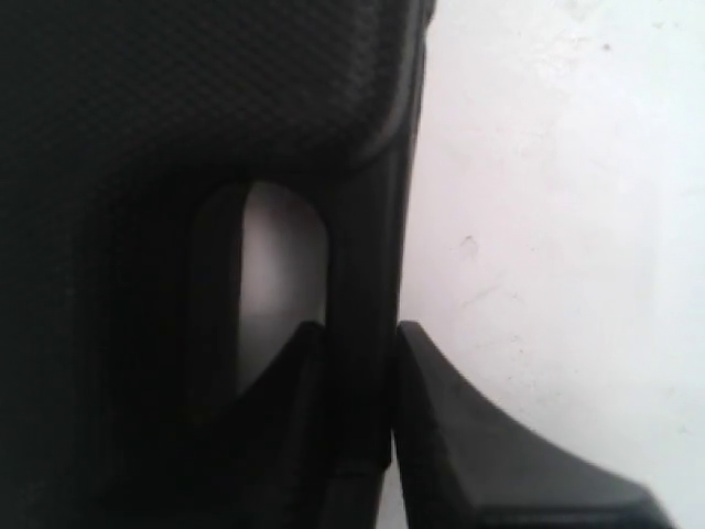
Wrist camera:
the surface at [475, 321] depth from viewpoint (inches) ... 5.2
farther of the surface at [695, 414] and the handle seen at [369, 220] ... surface at [695, 414]
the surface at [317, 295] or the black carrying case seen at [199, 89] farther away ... surface at [317, 295]
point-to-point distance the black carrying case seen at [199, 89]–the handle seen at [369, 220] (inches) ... 1.3
